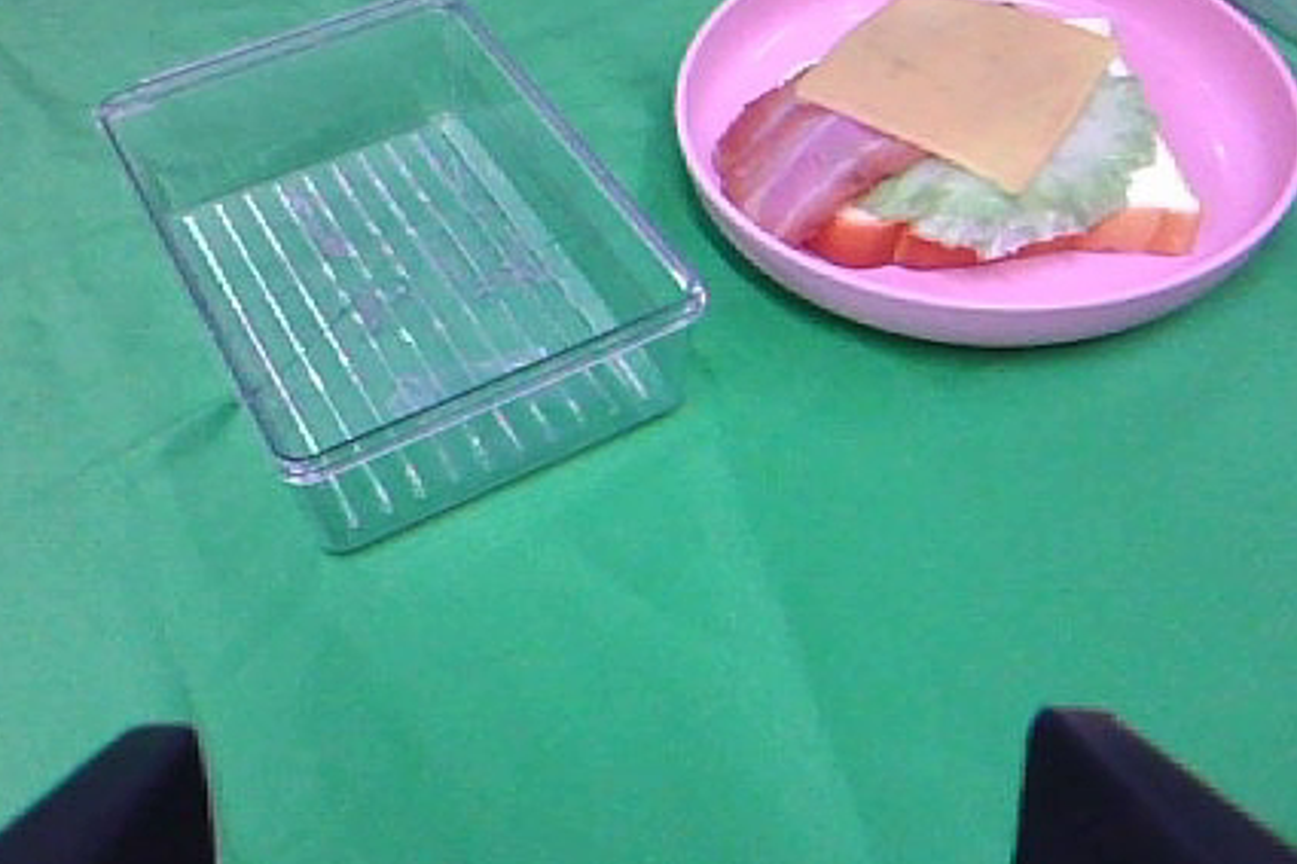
[request] When grasped by the same hand, would the sandwich located at (968, 129) stick out further from the fingers than the bacon located at (791, 160)?
[reply] yes
[request] If someone wrote a plus sign in front of their answer for the length of the bacon located at (791, 160) minus the length of the sandwich located at (968, 129), did they err?
[reply] yes
